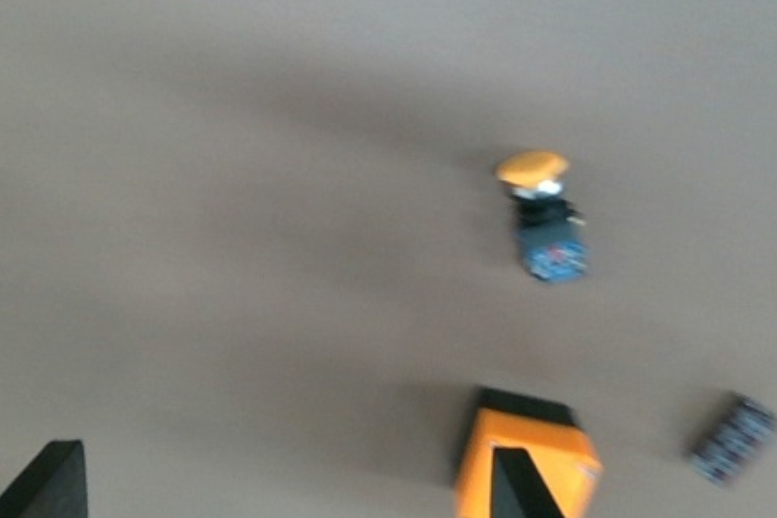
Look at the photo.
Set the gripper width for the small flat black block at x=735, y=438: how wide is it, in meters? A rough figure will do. roughly 0.04 meters
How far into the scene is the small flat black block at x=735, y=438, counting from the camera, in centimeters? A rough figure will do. roughly 49 centimeters
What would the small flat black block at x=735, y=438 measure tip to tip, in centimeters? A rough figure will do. roughly 6 centimeters
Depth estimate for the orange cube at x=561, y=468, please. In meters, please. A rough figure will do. roughly 0.45 meters
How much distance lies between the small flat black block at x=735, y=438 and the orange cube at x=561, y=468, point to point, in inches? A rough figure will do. roughly 6 inches
